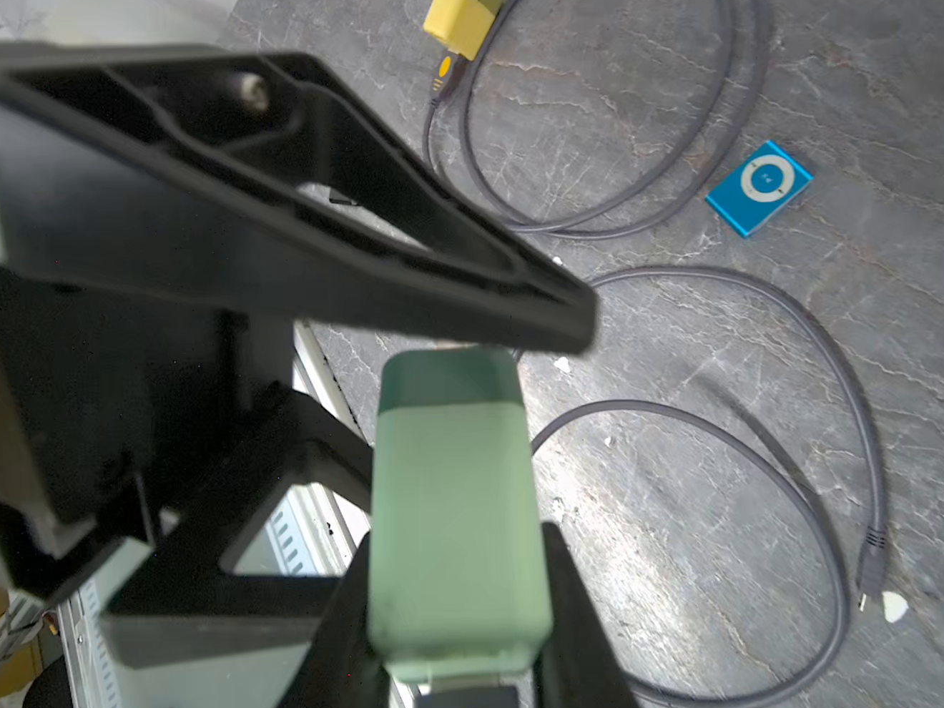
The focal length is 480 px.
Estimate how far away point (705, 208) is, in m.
0.266
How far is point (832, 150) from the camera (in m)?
0.238
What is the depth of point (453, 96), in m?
0.363
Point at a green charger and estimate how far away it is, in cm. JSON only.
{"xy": [460, 608], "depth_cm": 6.5}
